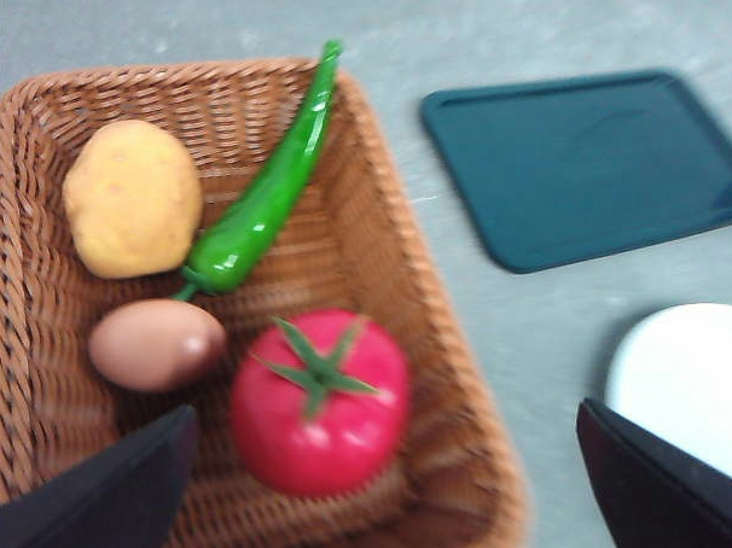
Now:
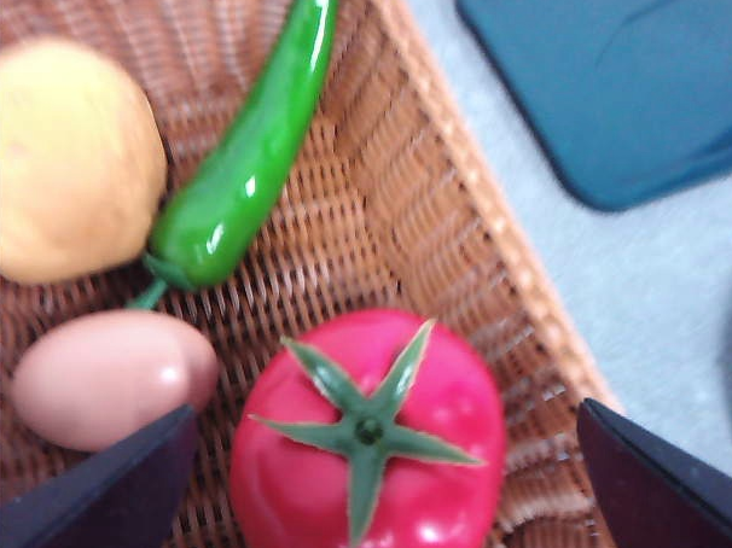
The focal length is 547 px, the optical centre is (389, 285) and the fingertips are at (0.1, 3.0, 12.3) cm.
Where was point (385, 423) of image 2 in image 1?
[330, 372]
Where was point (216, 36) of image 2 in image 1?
[244, 122]
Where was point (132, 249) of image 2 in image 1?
[176, 261]
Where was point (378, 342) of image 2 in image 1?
[332, 326]
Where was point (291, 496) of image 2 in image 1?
[269, 406]
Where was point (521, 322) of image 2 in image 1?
[429, 330]
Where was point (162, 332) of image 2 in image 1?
[193, 314]
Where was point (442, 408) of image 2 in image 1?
[367, 368]
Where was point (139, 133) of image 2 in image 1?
[190, 186]
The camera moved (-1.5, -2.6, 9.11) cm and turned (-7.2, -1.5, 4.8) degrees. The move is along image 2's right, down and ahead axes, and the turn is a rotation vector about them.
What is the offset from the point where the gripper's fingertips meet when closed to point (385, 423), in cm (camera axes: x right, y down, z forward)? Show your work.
Same point in image 1: (330, 372)
Lens distortion: small
Corrected for the turn = (330, 372) rotated by (7.2, 1.5, -4.8) degrees = (350, 306)
Disparity in y = 306 - 423 = -117 px
Pixels from centre = 306 - 285 = 21 px
Depth = (focal length * move down - pixels from centre * move ahead) / disparity = (547 * (-2.6) - 21 * 9.11) / (-117) = (-1422.2 - 191.31) / (-117) = -1613.51 / (-117) = 13.8 cm
Right of the camera = (x - centre x) * depth / focal length = (385 - 389) * 13.8 / 547 = -0.1 cm
Down from the camera = (y - centre y) * depth / focal length = (423 - 285) * 13.8 / 547 = 3.5 cm
From the fingertips = (right, down, depth) - fingertips = (-0.1, 3.5, 13.8) - (0.1, 3.0, 12.3) = (-0.2, 0.5, 1.5) cm
Is that point where the fingertips would close? maybe
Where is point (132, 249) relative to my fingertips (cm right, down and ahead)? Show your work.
Same point in image 1: (176, 261)
Lens distortion: small
Corrected for the turn = (176, 261) rotated by (7.2, 1.5, -4.8) degrees = (186, 210)
Disparity in x = 186 - 132 = 54 px
Pixels from centre = 186 - 389 = -203 px
Depth = (focal length * move right - pixels from centre * move ahead) / disparity = (547 * (-1.5) - (-203) * 9.11) / 54 = (-820.5 - (-1849.33)) / 54 = 1028.83 / 54 = 19.1 cm
Right of the camera = (x - centre x) * depth / focal length = (132 - 389) * 19.1 / 547 = -9.0 cm
Down from the camera = (y - centre y) * depth / focal length = (249 - 285) * 19.1 / 547 = -1.3 cm
From the fingertips = (right, down, depth) - fingertips = (-9.0, -1.3, 19.1) - (0.1, 3.0, 12.3) = (-9.1, -4.3, 6.8) cm
Is that point where the fingertips would close? no
